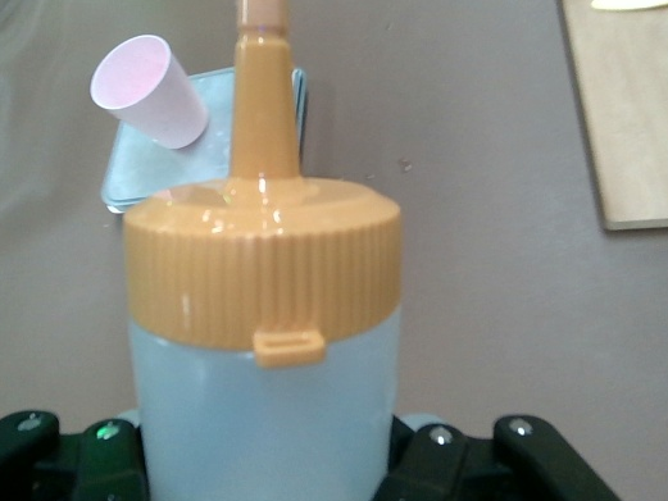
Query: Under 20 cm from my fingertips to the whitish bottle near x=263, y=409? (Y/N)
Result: Y
